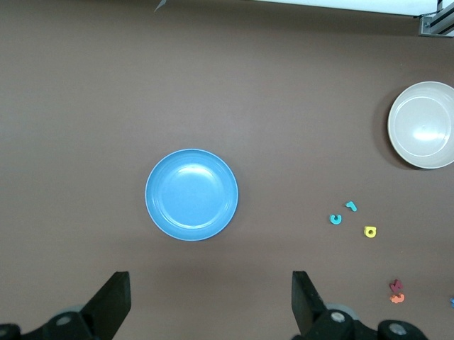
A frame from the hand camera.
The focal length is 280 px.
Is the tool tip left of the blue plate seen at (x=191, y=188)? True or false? false
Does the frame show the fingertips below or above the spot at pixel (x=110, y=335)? above
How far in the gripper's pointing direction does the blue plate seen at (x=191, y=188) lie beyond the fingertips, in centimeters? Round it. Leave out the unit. 44
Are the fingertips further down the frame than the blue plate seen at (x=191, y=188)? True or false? true
